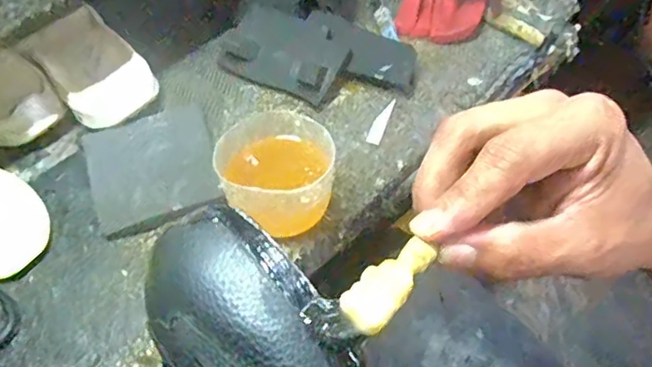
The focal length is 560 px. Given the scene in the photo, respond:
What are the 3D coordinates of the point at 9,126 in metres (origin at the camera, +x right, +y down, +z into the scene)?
(-0.311, -0.056, 0.554)

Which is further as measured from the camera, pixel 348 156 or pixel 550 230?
pixel 348 156

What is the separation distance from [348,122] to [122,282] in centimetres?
25.9

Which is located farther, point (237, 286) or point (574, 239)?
point (574, 239)

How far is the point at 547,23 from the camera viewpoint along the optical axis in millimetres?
652

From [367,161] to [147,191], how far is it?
0.687 feet

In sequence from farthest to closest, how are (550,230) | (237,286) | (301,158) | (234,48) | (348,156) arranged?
(234,48) → (348,156) → (301,158) → (550,230) → (237,286)

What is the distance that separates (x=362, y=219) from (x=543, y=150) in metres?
0.315

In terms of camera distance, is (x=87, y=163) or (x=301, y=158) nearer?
(x=301, y=158)

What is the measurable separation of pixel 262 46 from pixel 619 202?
43.9 centimetres

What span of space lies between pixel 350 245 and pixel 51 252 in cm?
27.4

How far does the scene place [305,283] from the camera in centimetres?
17.3

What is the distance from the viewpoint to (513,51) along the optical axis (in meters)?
0.618

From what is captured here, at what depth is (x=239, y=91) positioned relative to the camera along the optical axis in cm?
59.4

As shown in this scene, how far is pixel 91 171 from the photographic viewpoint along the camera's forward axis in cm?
54.4

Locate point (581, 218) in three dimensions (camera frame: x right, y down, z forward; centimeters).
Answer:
(10.2, 1.4, 22.2)

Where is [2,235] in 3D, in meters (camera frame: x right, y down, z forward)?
(-0.299, 0.048, 0.520)

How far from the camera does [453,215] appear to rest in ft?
0.705

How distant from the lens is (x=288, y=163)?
482 mm

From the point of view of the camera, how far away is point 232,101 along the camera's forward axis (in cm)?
58.7

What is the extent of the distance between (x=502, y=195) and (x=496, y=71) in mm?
425

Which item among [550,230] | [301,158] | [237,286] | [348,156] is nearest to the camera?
[237,286]

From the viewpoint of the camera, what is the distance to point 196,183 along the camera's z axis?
20.18 inches
